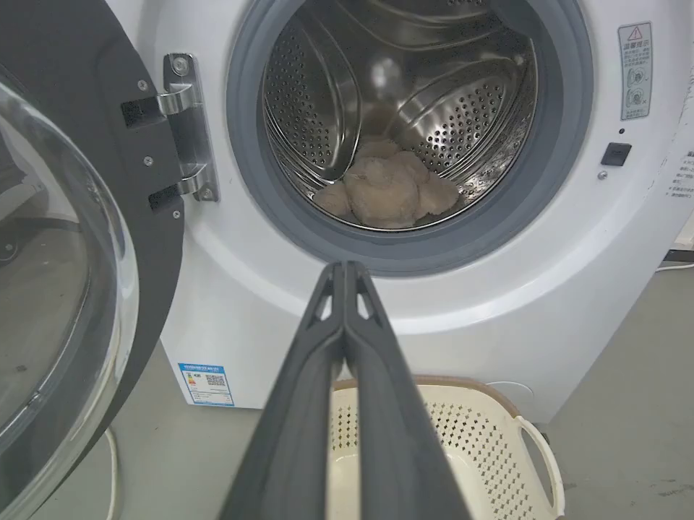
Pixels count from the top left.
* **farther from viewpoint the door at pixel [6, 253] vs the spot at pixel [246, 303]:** The spot at pixel [246, 303].
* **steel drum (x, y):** [460, 115]
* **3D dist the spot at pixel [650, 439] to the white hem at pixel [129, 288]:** Not in view.
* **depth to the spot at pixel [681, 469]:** 552 millimeters.
